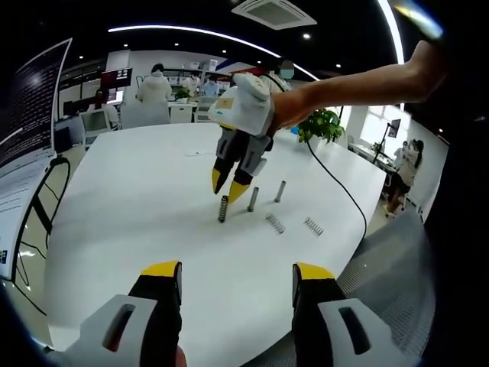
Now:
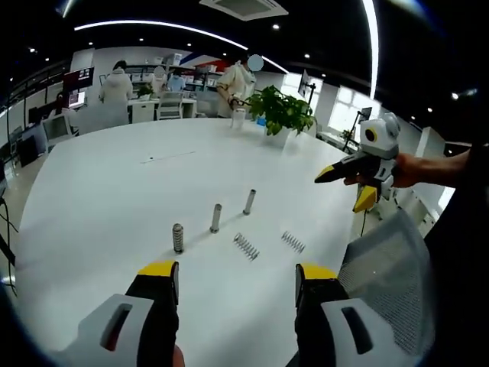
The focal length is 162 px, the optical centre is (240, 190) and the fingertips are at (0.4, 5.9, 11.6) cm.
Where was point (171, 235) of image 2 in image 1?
[219, 204]
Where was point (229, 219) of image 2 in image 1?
[262, 203]
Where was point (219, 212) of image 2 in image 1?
[256, 195]
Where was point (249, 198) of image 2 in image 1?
[280, 188]
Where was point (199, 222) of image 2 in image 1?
[237, 202]
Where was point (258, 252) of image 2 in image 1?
[284, 228]
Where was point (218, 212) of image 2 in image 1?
[256, 194]
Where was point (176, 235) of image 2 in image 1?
[222, 205]
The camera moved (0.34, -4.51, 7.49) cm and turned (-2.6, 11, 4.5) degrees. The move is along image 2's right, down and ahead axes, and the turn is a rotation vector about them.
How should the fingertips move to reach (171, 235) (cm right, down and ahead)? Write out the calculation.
Match in image 1: (219, 204)
Lens distortion: too large to triangulate
Depth ≈ 25.3 cm
Right of the camera ≈ -11.9 cm
Down from the camera ≈ 7.6 cm
From the fingertips = (right, down, depth) − fingertips = (-11.9, 7.6, 25.3) − (0.4, 5.9, 11.6) = (-12.3, 1.7, 13.7) cm
Between the fingers? no
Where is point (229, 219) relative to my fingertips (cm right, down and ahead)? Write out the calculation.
Match in image 1: (262, 203)
Lens distortion: small
Corrected for the turn = (262, 203) rotated by (2.6, -11, -4.5) degrees = (231, 195)
Shift in y = 195 − 219 = -24 px
Pixels from centre = 195 − 190 = 5 px
Depth = (focal length × move down − pixels from centre × move ahead) ÷ shift = (162 × (-4.51) − 5 × 7.49) ÷ (-24) = (-730.62 − 37.45) ÷ (-24) = -768.07 ÷ (-24) = 32.0 cm
Right of the camera = (x − centre x) × depth ÷ focal length = (229 − 240) × 32.0 ÷ 162 = -2.2 cm
Down from the camera = (y − centre y) × depth ÷ focal length = (219 − 190) × 32.0 ÷ 162 = 5.7 cm
From the fingertips = (right, down, depth) − fingertips = (-2.2, 5.7, 32.0) − (0.4, 5.9, 11.6) = (-2.6, -0.2, 20.4) cm
Between the fingers? no
